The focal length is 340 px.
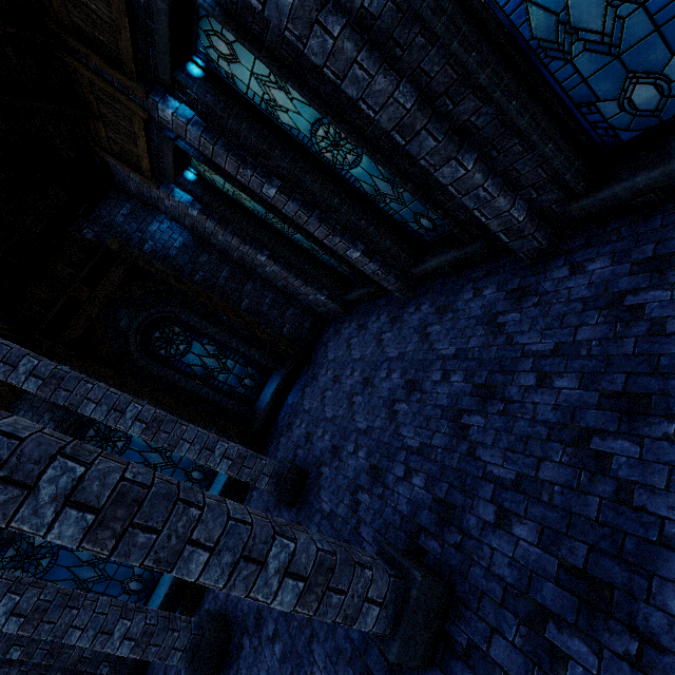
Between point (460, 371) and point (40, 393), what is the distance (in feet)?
21.0

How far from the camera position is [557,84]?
3279mm

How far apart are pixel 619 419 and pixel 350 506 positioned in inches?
149

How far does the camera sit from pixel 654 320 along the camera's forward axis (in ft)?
10.1

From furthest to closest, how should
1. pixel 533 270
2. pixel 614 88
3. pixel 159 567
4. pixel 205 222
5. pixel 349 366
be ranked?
1. pixel 205 222
2. pixel 349 366
3. pixel 533 270
4. pixel 614 88
5. pixel 159 567

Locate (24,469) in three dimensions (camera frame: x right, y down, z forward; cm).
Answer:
(-191, 81, 207)

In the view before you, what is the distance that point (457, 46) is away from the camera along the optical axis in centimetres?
306

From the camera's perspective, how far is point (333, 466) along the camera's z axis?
6.28 metres

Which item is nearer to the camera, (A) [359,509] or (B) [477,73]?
(B) [477,73]

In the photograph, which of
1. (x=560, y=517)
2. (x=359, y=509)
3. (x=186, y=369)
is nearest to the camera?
(x=560, y=517)

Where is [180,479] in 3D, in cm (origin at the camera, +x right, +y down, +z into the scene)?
(-445, 403, 959)

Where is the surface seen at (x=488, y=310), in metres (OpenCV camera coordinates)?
(2.24, -0.40, 4.98)

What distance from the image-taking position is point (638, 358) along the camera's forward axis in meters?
3.01

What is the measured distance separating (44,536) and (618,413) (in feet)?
14.3

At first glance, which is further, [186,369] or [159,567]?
[186,369]

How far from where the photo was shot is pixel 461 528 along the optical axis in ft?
11.7

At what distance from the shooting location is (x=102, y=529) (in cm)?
221

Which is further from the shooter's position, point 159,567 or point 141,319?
point 141,319

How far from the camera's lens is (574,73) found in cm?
315

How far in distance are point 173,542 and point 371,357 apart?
5.40 m

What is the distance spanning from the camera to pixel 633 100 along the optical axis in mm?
3133

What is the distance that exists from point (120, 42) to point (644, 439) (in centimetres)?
744

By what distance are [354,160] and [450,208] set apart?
167cm
